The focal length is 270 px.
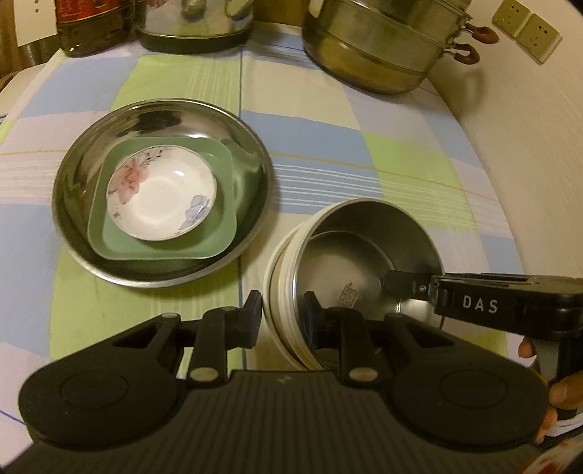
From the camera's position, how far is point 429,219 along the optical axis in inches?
12.40

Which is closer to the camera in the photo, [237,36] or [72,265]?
[72,265]

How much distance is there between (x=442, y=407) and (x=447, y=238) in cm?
32.2

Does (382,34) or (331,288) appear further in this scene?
(382,34)

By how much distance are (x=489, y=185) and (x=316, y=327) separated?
0.496m

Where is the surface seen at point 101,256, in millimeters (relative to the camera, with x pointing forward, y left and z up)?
(189, 152, -21)

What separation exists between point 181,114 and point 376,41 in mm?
304

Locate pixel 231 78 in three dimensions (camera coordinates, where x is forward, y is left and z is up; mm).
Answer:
(350, 78, 223)

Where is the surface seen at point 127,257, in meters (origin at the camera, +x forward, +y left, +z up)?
(0.199, 0.130, -0.022)

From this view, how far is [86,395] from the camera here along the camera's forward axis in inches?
1.65

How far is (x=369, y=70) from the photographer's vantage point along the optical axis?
0.368 metres

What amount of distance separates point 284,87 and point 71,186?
31.3 centimetres

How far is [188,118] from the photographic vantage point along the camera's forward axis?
0.876 ft

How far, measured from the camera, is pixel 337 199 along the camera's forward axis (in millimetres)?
291

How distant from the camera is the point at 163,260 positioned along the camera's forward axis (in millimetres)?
206

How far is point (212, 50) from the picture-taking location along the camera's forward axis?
0.368 meters

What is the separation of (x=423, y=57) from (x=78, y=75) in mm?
563

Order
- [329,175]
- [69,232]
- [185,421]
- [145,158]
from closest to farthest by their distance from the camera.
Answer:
[185,421], [69,232], [145,158], [329,175]

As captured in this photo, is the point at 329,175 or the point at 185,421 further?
the point at 329,175

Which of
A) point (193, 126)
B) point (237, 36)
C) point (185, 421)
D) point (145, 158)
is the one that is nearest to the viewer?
point (185, 421)

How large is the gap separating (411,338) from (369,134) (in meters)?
0.343

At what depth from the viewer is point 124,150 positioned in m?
0.245

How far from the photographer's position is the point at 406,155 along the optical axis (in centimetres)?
36.1
